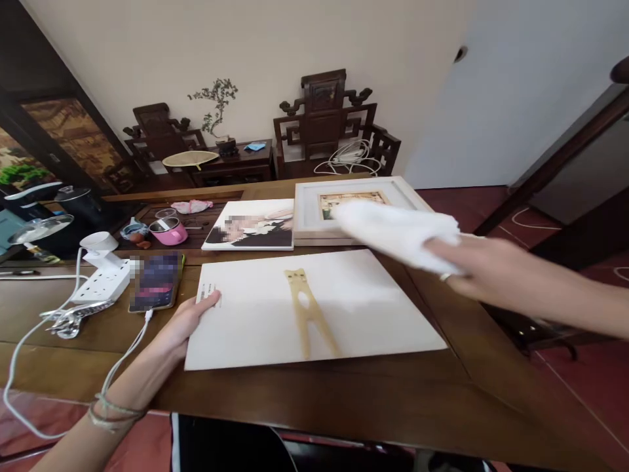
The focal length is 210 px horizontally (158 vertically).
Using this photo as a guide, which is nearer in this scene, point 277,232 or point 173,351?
point 173,351

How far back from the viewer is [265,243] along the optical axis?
44.1 centimetres

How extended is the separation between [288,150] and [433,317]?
1454 millimetres

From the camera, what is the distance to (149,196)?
0.690 metres

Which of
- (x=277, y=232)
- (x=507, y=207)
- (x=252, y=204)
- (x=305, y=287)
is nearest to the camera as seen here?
(x=305, y=287)

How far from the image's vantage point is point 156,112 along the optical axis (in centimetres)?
111.3

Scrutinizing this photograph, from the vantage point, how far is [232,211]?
543 millimetres

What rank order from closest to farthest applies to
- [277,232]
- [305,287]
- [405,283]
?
[305,287], [405,283], [277,232]

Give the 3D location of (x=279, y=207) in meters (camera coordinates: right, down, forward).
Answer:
(-0.095, -0.101, 0.564)

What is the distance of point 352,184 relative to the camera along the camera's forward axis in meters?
0.607

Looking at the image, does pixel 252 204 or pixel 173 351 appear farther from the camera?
pixel 252 204

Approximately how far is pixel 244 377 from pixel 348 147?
152.0 cm

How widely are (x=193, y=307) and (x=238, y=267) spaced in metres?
0.113

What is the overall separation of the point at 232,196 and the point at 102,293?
0.507m

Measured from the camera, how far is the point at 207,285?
0.996 feet

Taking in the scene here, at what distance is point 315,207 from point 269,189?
28.2 cm

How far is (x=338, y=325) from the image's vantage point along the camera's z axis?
0.913 feet

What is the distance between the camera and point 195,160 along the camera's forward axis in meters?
1.021

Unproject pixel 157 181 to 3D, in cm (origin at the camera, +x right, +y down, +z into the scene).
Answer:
(-122.8, -58.3, 142.1)

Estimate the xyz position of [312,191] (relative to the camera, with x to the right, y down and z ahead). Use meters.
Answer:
(-0.010, -0.150, 0.555)

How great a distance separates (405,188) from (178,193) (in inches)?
28.95

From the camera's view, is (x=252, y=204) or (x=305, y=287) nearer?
(x=305, y=287)

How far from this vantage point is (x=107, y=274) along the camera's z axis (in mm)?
335
